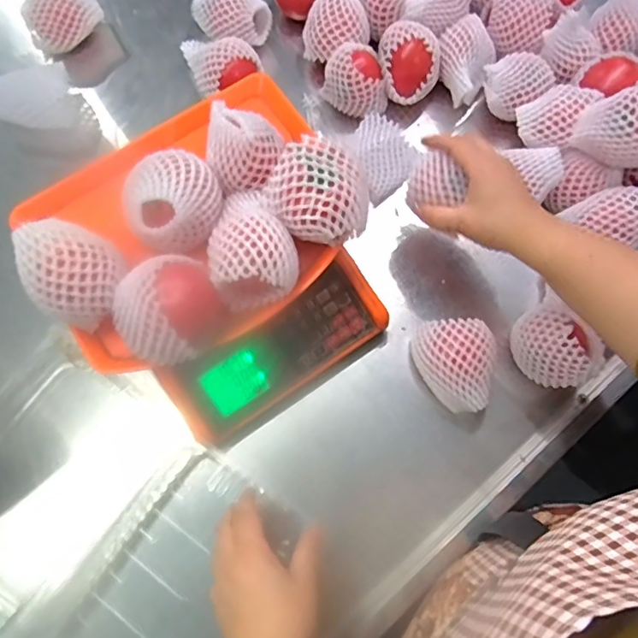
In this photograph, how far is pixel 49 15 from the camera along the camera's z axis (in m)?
0.628

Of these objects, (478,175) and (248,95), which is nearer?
(478,175)

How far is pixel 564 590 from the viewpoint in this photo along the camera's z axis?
209mm

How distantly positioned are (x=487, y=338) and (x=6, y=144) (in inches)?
24.48

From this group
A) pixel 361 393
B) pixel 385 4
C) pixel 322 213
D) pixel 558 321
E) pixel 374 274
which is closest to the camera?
pixel 322 213

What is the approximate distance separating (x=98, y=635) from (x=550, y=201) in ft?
2.143

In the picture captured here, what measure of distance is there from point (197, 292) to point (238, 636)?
0.859ft

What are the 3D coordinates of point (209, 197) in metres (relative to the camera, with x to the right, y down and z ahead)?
(-0.094, -0.105, 0.443)

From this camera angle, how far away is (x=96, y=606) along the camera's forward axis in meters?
0.497

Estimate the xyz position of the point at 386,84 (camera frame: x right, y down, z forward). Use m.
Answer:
(0.079, -0.276, 0.607)

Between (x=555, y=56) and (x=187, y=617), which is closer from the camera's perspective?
(x=187, y=617)

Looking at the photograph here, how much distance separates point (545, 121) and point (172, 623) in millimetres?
648

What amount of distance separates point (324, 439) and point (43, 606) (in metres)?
0.305

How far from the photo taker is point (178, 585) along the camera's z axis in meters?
0.507

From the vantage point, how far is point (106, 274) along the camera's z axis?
1.357 feet

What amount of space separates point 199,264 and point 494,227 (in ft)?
0.856

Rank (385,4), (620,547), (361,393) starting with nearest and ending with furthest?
(620,547) < (361,393) < (385,4)

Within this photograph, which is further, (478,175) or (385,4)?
(385,4)

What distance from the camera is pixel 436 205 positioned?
50.0 cm

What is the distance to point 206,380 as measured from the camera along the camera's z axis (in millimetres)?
494

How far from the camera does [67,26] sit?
64.1 centimetres

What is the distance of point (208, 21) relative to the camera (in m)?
0.649

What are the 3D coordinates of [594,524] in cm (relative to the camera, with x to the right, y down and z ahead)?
(13.7, 10.2, 25.6)
